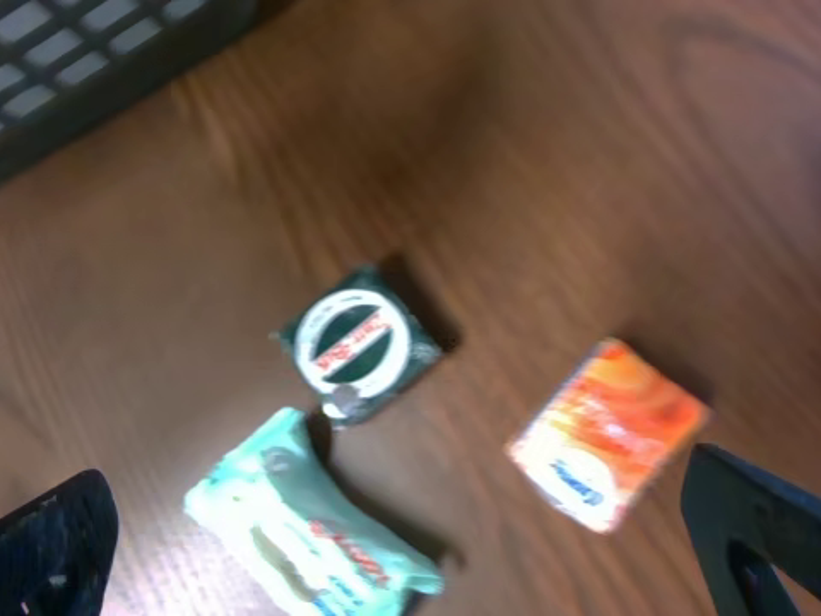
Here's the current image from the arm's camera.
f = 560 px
**To group a napkin with the orange Kleenex tissue pack, which side of the photo, right or left, should it be placed on?**
Right.

**If a marble started at the orange Kleenex tissue pack and rolled straight toward the right edge of the photo, would it cross the photo's centre line?**
No.

